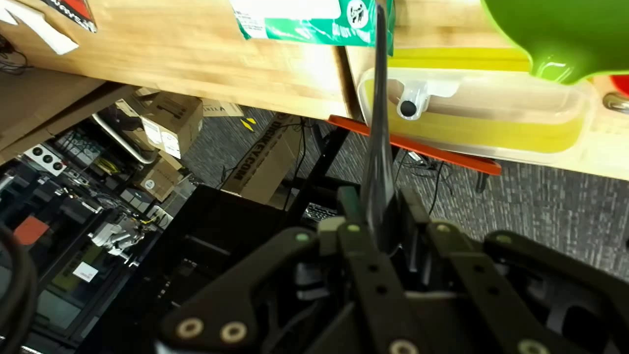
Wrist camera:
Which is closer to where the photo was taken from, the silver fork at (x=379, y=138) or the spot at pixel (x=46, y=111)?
silver fork at (x=379, y=138)

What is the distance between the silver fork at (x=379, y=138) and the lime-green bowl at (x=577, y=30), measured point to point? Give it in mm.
228

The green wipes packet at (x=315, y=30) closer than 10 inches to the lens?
no

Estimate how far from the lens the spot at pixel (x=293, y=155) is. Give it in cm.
229.0

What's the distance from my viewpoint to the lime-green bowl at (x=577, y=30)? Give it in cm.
27.8

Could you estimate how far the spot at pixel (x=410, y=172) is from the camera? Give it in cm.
220.6

